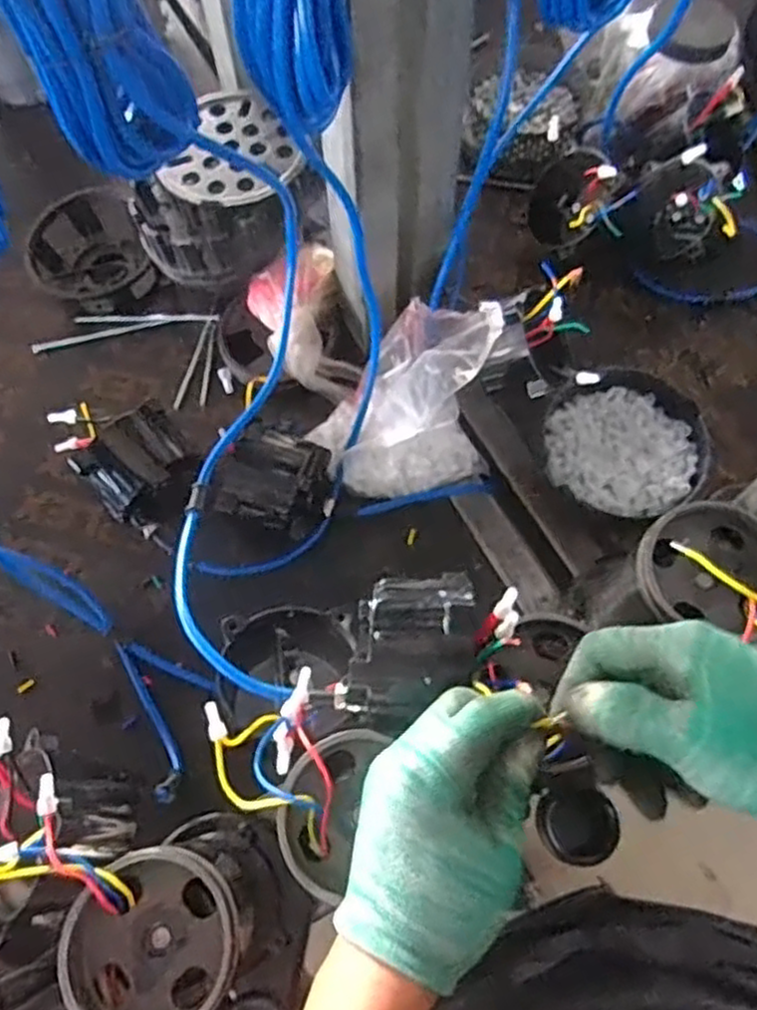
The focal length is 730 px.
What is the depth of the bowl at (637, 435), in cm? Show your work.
Endpoints: (543, 444), (709, 444)
Real span ≈ 15.2 cm
Span in pixels = 709 - 543 = 166 px
Distance from the camera = focal length * real span / span in pixels = 730 * 15.2 / 166 = 66.8 cm
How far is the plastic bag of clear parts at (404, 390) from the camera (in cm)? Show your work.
Endpoints: (411, 301), (410, 495)
Real span ≈ 16.8 cm
Span in pixels = sqrt((411 - 410)^2 + (495 - 301)^2) = 194 px
Distance from the camera = focal length * real span / span in pixels = 730 * 16.8 / 194 = 63.2 cm
